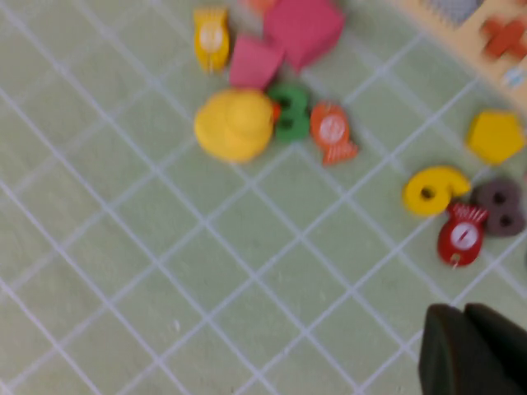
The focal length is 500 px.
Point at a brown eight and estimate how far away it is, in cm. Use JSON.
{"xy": [498, 206], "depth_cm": 32.3}
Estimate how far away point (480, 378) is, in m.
0.081
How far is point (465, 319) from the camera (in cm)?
10.3
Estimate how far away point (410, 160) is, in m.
0.330
